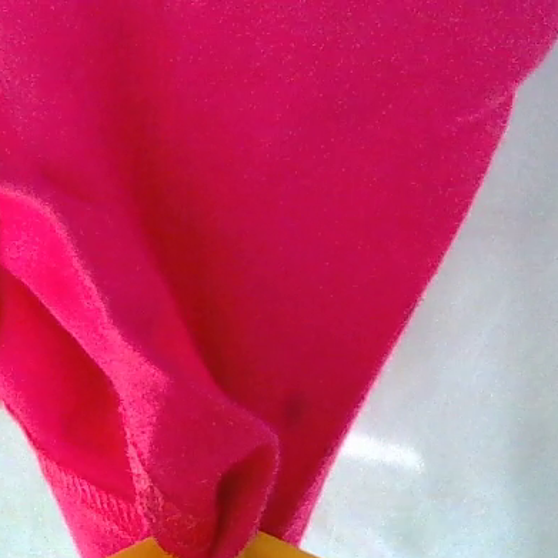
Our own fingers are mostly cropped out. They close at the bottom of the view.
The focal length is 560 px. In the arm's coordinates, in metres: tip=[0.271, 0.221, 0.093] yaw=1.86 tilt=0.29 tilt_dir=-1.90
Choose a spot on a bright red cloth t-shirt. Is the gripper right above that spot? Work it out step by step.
Bright red cloth t-shirt: at (170, 220)
Going straight down, the gripper lands at: (268, 402)
Error right in the picture ≈ -0.029 m
Error up in the picture ≈ 0.049 m
Picture right, in the arm's axes = (cos(yaw), sin(yaw)) = (cos(1.86), sin(1.86)) = (-0.285, 0.958)
Picture up, in the arm's axes = (-sin(yaw), cos(yaw)) = (-0.958, -0.285)
Move = error right × picture right + error up × picture up = -0.029 × (-0.285, 0.958) + 0.049 × (-0.958, -0.285) = (-0.039, -0.042) m
Target = tip + move = (0.271, 0.221) + (-0.039, -0.042) = (0.232, 0.179) m
Length of the move = √((-0.039)² + (-0.042)²) = 0.057 m
Lined up (within 0.02 m)? 0.057 ≥ 0.02, so no
